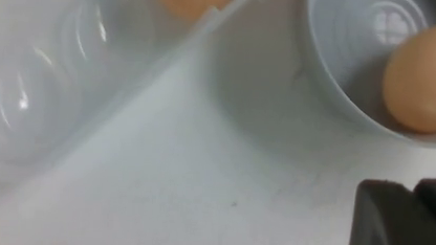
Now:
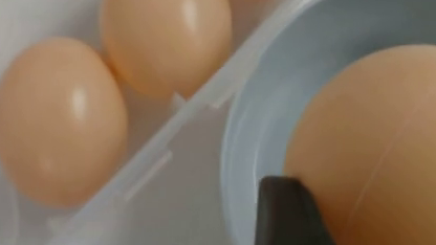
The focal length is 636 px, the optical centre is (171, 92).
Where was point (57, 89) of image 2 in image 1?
out of view
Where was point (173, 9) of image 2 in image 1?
out of view
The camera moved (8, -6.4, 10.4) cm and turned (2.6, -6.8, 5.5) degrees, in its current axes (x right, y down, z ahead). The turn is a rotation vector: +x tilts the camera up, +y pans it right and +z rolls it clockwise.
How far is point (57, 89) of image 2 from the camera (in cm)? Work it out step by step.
Match in image 1: out of view, so can't triangulate
Depth by eye: about 19.9 cm
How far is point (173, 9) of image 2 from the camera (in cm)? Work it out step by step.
Match in image 1: out of view, so can't triangulate
Depth by eye: about 20.4 cm
